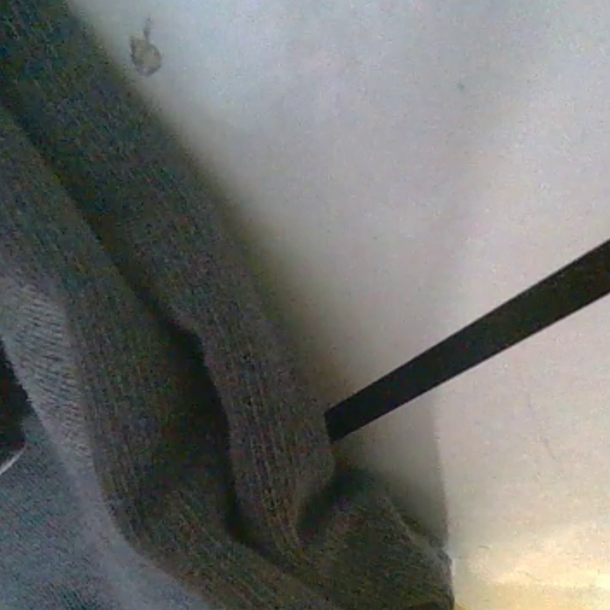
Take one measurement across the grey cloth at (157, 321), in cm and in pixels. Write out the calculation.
Physical span ≈ 2.9 cm
Endpoints: (29, 405), (246, 264)
Span in pixels = √((246 − 29)² + (405 − 264)²) = 259 px
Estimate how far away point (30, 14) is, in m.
0.06
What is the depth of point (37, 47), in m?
0.07
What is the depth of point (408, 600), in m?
0.08
